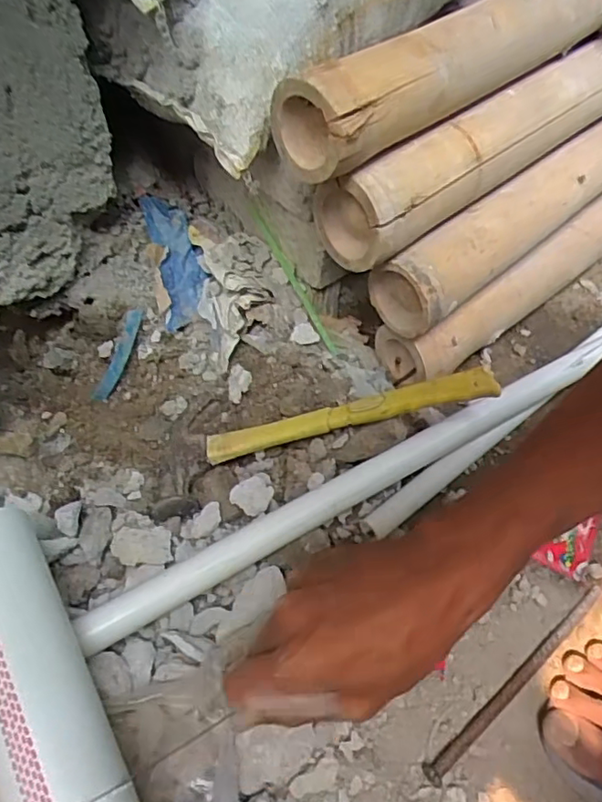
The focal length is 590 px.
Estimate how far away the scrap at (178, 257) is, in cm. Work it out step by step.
Opposite edges: (150, 195), (180, 330)
True span ~ 13.5 cm
Span in pixels = sqrt((180 - 150)**2 + (330 - 195)**2) = 138 px
Depth = focal length * true span / span in pixels = 590 * 13.5 / 138 = 57.7 cm
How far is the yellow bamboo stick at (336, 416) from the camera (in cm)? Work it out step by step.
Opposite edges: (206, 450), (495, 379)
True span ~ 23.0 cm
Span in pixels = sqrt((495 - 206)**2 + (450 - 379)**2) = 298 px
Depth = focal length * true span / span in pixels = 590 * 23.0 / 298 = 45.5 cm
